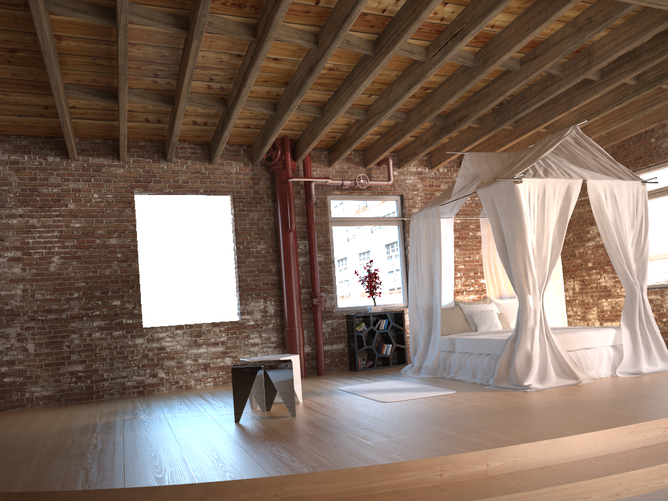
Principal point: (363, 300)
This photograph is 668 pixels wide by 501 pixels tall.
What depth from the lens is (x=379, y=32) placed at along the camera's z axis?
550 centimetres

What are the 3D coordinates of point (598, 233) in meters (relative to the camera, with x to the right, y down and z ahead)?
(3.82, -1.09, 9.33)

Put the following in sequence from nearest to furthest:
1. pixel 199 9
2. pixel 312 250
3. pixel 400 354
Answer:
pixel 199 9, pixel 312 250, pixel 400 354

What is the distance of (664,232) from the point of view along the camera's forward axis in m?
8.32

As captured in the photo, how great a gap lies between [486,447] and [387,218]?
6.03 meters

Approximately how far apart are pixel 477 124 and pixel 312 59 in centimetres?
316

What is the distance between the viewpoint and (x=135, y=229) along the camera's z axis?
7.62 meters

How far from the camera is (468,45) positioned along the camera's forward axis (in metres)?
5.94

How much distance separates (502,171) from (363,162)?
9.91ft

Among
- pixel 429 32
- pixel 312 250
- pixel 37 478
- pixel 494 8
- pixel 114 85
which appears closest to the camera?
pixel 37 478

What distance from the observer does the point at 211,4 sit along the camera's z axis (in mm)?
4815

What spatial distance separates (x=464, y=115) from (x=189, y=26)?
371 cm

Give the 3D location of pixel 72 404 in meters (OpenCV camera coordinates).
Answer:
(-3.60, 1.29, 7.15)

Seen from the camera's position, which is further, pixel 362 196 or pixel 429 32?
pixel 362 196

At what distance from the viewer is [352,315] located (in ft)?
27.7

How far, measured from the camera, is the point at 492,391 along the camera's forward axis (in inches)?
225

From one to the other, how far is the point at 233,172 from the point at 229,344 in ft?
7.99

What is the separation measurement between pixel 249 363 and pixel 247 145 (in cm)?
407

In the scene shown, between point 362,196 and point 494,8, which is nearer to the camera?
point 494,8

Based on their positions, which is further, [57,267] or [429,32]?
[57,267]

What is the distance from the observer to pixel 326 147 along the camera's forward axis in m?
8.63

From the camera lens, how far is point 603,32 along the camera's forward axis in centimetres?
593

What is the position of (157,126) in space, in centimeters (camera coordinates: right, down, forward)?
(-260, -219, 727)
